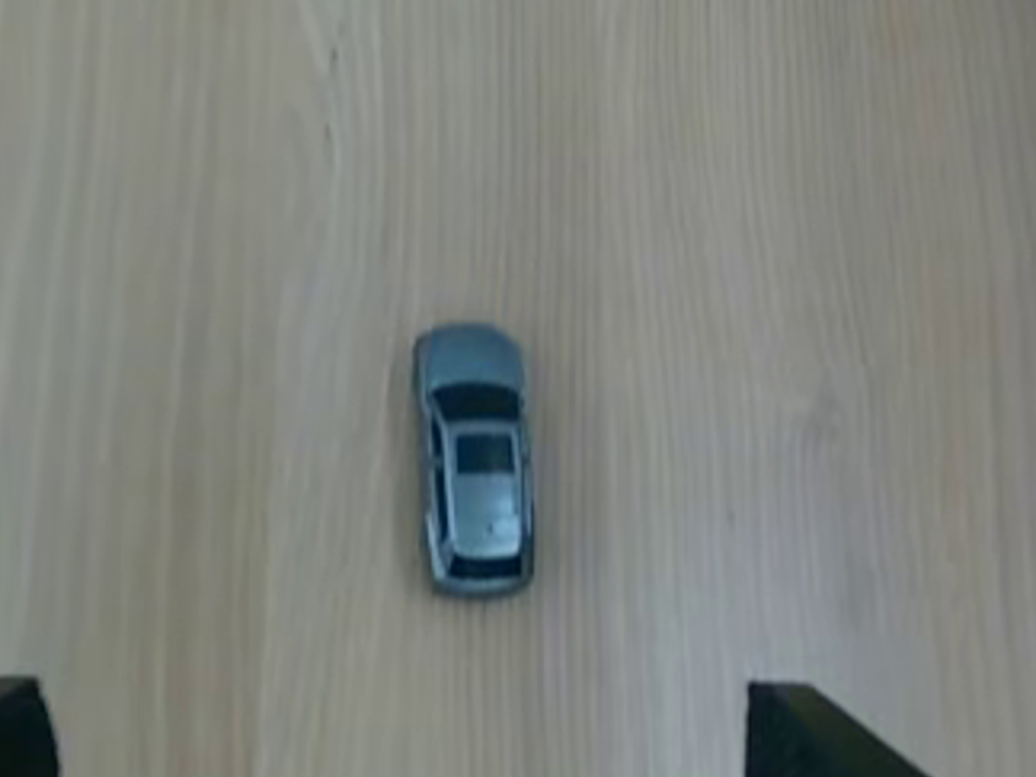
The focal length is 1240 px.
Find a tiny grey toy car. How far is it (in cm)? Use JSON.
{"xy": [465, 366], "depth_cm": 30.0}
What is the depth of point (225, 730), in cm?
28.4
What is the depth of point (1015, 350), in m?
0.348
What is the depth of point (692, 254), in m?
0.338
